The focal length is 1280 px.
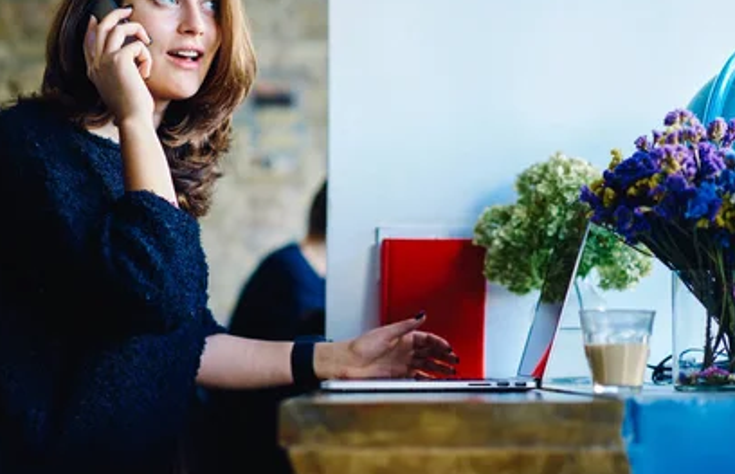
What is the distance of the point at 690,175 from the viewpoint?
4.66ft

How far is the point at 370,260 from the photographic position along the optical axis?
2210mm

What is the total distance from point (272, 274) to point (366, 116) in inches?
63.4

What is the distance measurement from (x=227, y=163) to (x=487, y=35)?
3.63 m

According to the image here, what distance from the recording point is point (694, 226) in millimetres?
1420

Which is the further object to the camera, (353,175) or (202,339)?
(353,175)

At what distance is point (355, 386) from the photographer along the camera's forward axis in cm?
150

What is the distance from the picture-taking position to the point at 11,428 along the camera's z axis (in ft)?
5.16

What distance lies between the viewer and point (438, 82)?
221 cm

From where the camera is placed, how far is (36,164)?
5.42 ft

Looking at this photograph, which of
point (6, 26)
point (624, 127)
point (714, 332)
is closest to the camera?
point (714, 332)

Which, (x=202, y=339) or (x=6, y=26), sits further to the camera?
(x=6, y=26)

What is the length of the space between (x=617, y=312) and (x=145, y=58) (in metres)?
0.82

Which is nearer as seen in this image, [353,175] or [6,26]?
[353,175]

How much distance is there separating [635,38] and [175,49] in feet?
2.67

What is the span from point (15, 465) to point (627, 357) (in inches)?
29.9

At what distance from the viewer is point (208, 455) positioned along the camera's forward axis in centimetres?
419

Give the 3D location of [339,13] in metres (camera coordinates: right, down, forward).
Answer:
(-0.05, -0.39, 2.21)

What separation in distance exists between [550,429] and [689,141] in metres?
0.54

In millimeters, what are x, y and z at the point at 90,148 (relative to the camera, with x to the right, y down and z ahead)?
(-381, -121, 1751)

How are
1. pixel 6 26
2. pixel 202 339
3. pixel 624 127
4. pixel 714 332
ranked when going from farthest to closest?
pixel 6 26 > pixel 624 127 > pixel 202 339 > pixel 714 332

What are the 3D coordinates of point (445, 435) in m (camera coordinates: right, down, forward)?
(0.07, 0.17, 1.07)

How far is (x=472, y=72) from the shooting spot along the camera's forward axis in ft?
7.26
